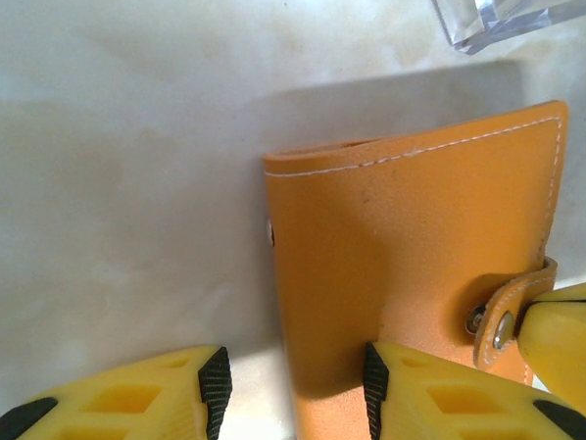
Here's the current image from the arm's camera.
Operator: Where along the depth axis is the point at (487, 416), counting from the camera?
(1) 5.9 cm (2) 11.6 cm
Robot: (1)
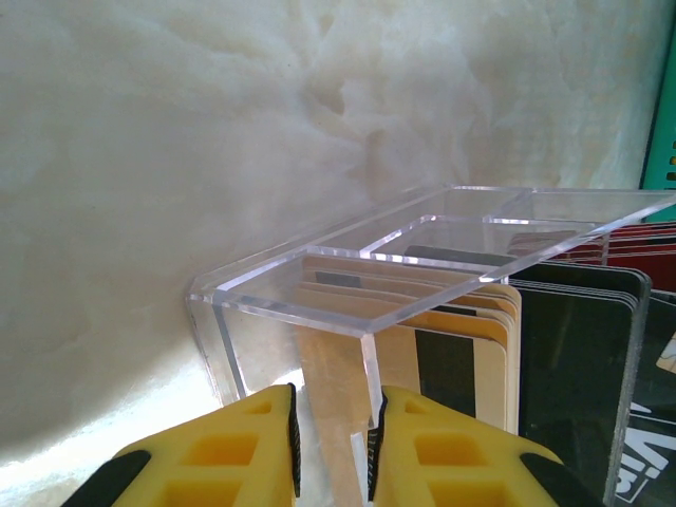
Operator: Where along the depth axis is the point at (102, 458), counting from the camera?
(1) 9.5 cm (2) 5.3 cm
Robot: (1)
